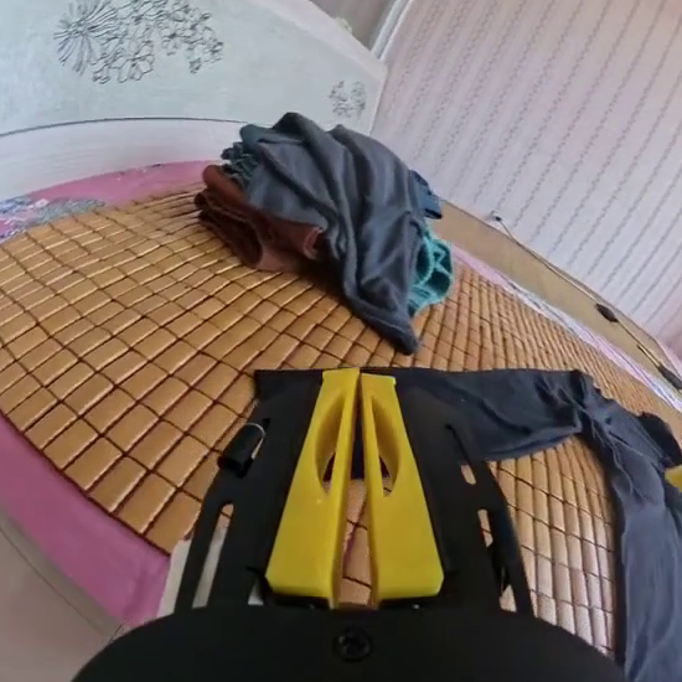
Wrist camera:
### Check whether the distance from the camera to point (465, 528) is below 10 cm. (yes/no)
Yes

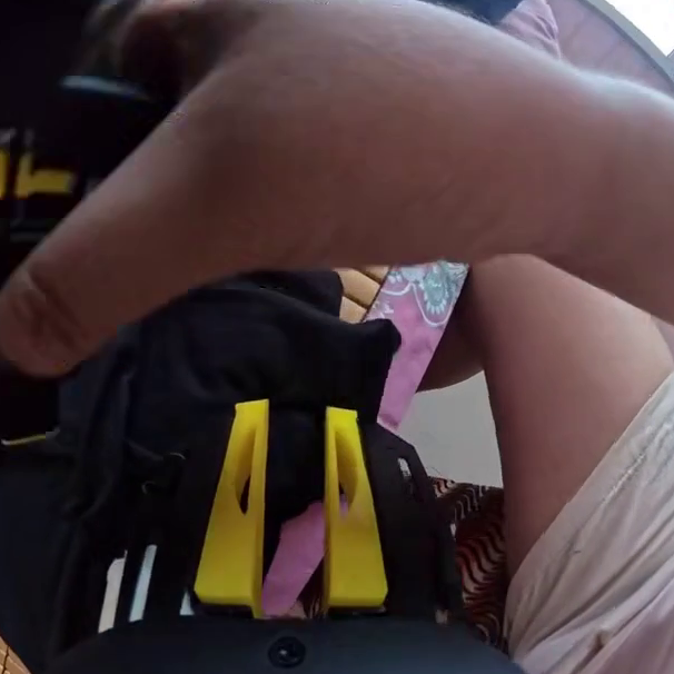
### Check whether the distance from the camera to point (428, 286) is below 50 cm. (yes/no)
Yes

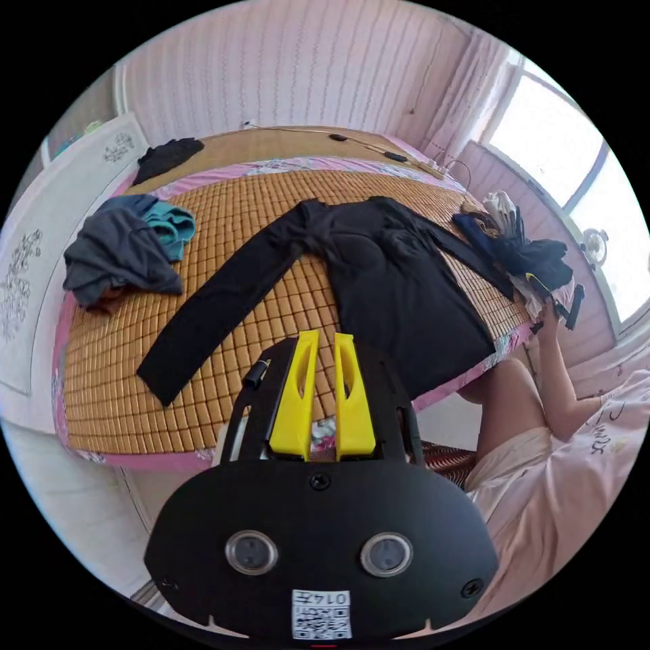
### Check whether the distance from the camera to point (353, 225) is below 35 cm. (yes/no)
No

